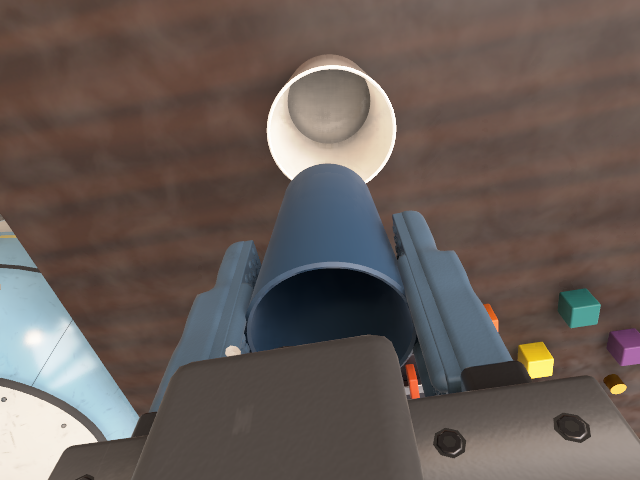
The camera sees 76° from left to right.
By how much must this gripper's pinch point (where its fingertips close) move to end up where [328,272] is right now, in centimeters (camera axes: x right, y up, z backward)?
(0.1, -0.8, -2.7)

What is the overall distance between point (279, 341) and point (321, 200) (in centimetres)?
5.1

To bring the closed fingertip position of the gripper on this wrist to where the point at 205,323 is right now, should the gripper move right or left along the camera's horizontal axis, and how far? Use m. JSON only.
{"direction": "left", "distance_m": 0.035}

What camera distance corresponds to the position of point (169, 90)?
1.094 feet

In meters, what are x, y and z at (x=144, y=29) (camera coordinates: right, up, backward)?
(-0.132, 0.159, -0.311)

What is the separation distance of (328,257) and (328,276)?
0.072 metres

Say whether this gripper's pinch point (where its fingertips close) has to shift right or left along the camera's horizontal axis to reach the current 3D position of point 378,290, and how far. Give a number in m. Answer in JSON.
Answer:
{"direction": "right", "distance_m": 0.019}

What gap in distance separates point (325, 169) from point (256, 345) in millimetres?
85

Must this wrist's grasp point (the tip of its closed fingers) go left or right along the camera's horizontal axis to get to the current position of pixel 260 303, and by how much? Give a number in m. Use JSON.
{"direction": "left", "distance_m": 0.023}

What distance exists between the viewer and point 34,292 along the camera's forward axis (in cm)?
59.7

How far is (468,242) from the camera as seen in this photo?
40.7 centimetres

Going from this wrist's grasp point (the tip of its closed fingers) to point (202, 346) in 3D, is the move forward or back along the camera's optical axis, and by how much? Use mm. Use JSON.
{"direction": "back", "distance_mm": 51}

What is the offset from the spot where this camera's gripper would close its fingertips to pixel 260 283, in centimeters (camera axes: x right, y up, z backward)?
(-2.0, -0.6, 4.0)

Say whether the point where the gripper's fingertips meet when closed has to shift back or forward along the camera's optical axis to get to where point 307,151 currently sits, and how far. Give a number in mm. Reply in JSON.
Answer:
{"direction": "forward", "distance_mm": 163}

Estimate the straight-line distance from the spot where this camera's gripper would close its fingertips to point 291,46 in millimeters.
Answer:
223

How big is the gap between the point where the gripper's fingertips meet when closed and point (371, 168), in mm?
134

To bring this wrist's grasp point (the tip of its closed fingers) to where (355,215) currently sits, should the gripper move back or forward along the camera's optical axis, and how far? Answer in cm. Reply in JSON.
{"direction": "back", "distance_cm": 1.8}

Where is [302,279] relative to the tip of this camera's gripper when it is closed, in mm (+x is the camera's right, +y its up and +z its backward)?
(-11, -10, -18)

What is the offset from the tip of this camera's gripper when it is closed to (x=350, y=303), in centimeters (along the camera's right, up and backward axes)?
(0.9, -1.9, -0.8)

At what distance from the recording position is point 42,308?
59.0cm
